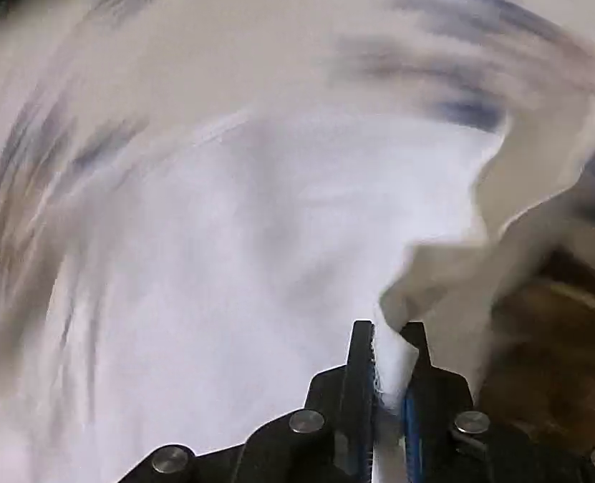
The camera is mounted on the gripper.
From where the picture was taken, the spot at 296,247 is about 14 cm away.
Between the spot at 429,164 and the spot at 546,238, the one more in the foreground is the spot at 546,238.
From the spot at 296,247 to the spot at 369,148 it is 4 cm.
The z-distance from the camera to the spot at 180,136 is 17 cm.
The camera is separated from the spot at 386,454 by 11 cm.
Relative to the camera, the spot at 369,148 sits at a depth of 13 cm.
